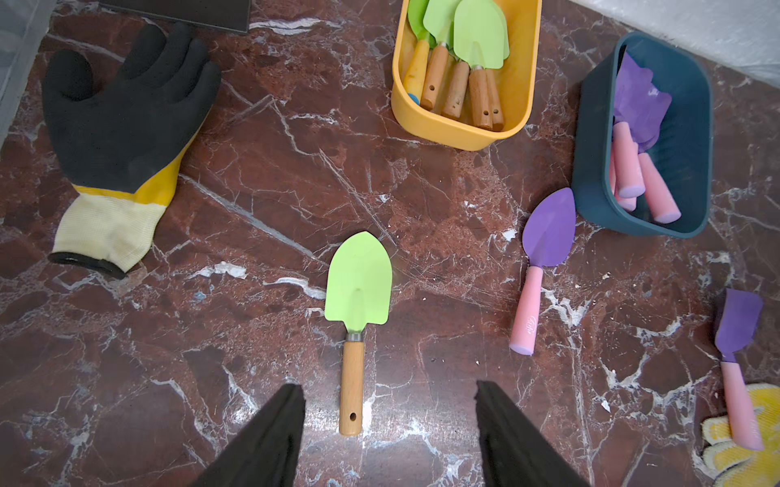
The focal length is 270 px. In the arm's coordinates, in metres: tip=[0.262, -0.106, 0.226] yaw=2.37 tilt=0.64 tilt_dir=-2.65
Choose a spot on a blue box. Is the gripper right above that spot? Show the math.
Blue box: pixel (592, 201)
Going straight down, the gripper lands at: (345, 319)
Error right in the picture ≈ 0.307 m
Error up in the picture ≈ 0.133 m
Picture right, in the arm's axes = (cos(yaw), sin(yaw)) = (cos(2.37), sin(2.37)) = (-0.717, 0.697)
Picture up, in the arm's axes = (-sin(yaw), cos(yaw)) = (-0.697, -0.717)
Move = error right * picture right + error up * picture up = 0.307 * (-0.717, 0.697) + 0.133 * (-0.697, -0.717) = (-0.313, 0.119) m
Target = tip + move = (0.262, -0.106) + (-0.313, 0.119) = (-0.051, 0.013) m
Length of the move = sqrt((-0.313)^2 + 0.119^2) = 0.335 m
Lined up (within 0.02 m)? 0.335 >= 0.02, so no
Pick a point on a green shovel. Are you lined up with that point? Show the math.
Green shovel: pixel (358, 283)
Going straight down, the gripper lands at: (345, 319)
Error right in the picture ≈ 0.015 m
Error up in the picture ≈ 0.038 m
Picture right, in the arm's axes = (cos(yaw), sin(yaw)) = (cos(2.37), sin(2.37)) = (-0.717, 0.697)
Picture up, in the arm's axes = (-sin(yaw), cos(yaw)) = (-0.697, -0.717)
Move = error right * picture right + error up * picture up = 0.015 * (-0.717, 0.697) + 0.038 * (-0.697, -0.717) = (-0.037, -0.017) m
Target = tip + move = (0.262, -0.106) + (-0.037, -0.017) = (0.225, -0.123) m
Length of the move = sqrt((-0.037)^2 + (-0.017)^2) = 0.041 m
Lined up (within 0.02 m)? 0.041 >= 0.02, so no
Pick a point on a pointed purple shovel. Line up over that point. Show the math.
Pointed purple shovel: pixel (549, 230)
Going straight down, the gripper lands at: (345, 319)
Error right in the picture ≈ 0.269 m
Error up in the picture ≈ 0.103 m
Picture right, in the arm's axes = (cos(yaw), sin(yaw)) = (cos(2.37), sin(2.37)) = (-0.717, 0.697)
Picture up, in the arm's axes = (-sin(yaw), cos(yaw)) = (-0.697, -0.717)
Move = error right * picture right + error up * picture up = 0.269 * (-0.717, 0.697) + 0.103 * (-0.697, -0.717) = (-0.265, 0.114) m
Target = tip + move = (0.262, -0.106) + (-0.265, 0.114) = (-0.003, 0.008) m
Length of the move = sqrt((-0.265)^2 + 0.114^2) = 0.288 m
Lined up already (within 0.02 m)? 0.288 >= 0.02, so no
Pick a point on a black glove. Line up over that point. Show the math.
Black glove: pixel (122, 126)
Going straight down, the gripper lands at: (345, 319)
Error right in the picture ≈ -0.208 m
Error up in the picture ≈ 0.171 m
Picture right, in the arm's axes = (cos(yaw), sin(yaw)) = (cos(2.37), sin(2.37)) = (-0.717, 0.697)
Picture up, in the arm's axes = (-sin(yaw), cos(yaw)) = (-0.697, -0.717)
Move = error right * picture right + error up * picture up = -0.208 * (-0.717, 0.697) + 0.171 * (-0.697, -0.717) = (0.030, -0.268) m
Target = tip + move = (0.262, -0.106) + (0.030, -0.268) = (0.292, -0.374) m
Length of the move = sqrt(0.030^2 + (-0.268)^2) = 0.270 m
Lined up already (within 0.02 m)? 0.270 >= 0.02, so no
